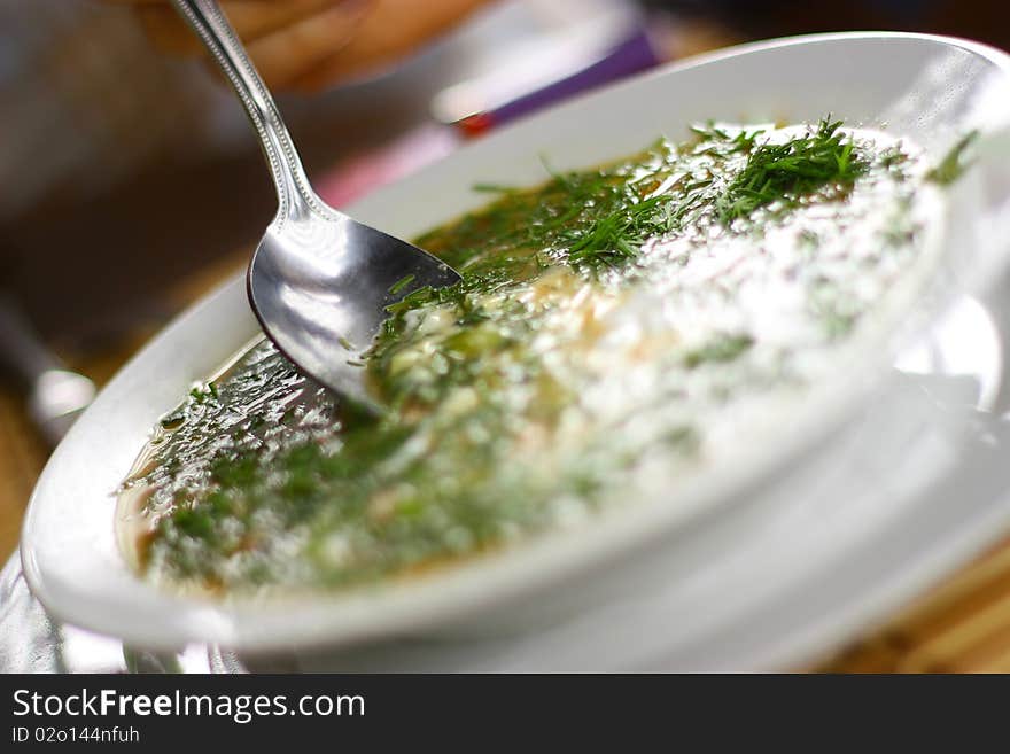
<question>How far does the soup at x=545, y=366 lie from the point of view of this shot (inches)?</question>
<answer>11.2 in.</answer>
<question>I want to know how far the spot at x=662, y=600 is from the soup at x=545, y=366. Report lengths in inches.</question>
<answer>2.0 in.</answer>
<question>What's the distance to the spot at x=265, y=572 from the camera position (inches)?</question>
<answer>10.6 in.</answer>
<question>Distance of the spot at x=935, y=435 relative to the spot at x=265, y=572 (inches)?</question>
<answer>4.5 in.</answer>
<question>For this photo, is the spot at x=859, y=170 or the spot at x=935, y=435 closer to the camera?</question>
<answer>The spot at x=935, y=435.</answer>
<question>Quick one: depth of the spot at x=662, y=600 (inches)?</question>
<answer>10.2 in.</answer>
